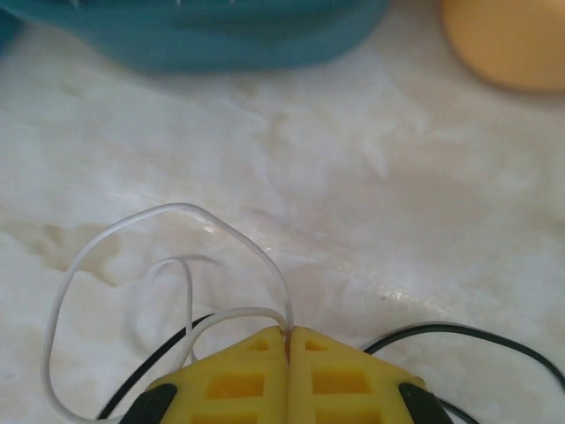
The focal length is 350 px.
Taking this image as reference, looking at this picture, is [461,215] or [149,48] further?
[461,215]

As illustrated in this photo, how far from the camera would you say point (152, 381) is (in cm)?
16.0

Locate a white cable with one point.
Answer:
[179,207]

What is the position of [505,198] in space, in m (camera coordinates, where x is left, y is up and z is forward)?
(-0.099, 0.008, 0.153)

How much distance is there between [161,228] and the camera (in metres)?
0.163

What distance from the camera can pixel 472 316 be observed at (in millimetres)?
152

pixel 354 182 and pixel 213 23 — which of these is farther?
pixel 354 182

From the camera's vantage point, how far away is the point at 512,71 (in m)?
0.135

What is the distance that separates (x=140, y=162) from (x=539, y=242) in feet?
0.607

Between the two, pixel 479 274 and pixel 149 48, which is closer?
pixel 149 48

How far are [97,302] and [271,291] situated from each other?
0.272 feet

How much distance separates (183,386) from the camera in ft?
0.206

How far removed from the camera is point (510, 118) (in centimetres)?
15.4

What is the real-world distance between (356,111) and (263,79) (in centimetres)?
4.6

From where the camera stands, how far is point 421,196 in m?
0.155

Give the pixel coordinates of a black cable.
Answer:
[459,331]

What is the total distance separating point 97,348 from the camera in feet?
0.532

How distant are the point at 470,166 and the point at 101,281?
0.178m

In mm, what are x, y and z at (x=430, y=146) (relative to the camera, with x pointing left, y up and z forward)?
(-67, 31, 156)
